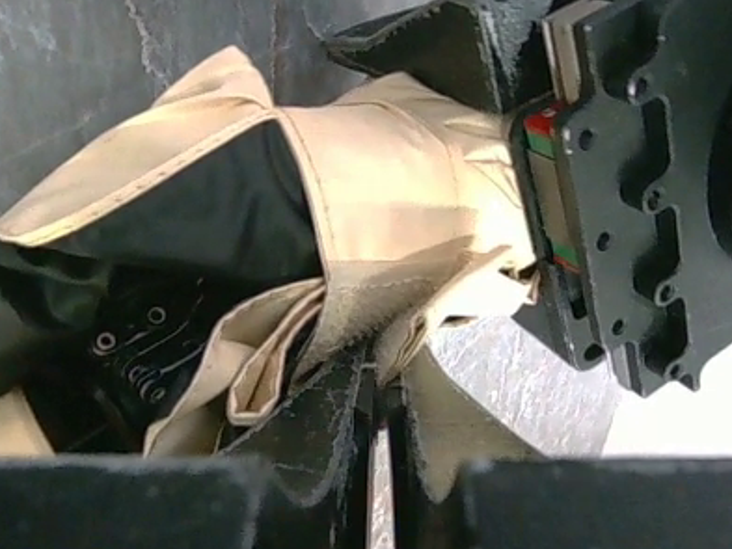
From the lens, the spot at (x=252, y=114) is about 109 mm away.
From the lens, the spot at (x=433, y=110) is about 121 mm away.
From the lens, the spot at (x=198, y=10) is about 153 mm away.
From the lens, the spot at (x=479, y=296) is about 126 mm away.
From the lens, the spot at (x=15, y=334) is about 103 mm away.
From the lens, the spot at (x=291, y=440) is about 85 mm away.
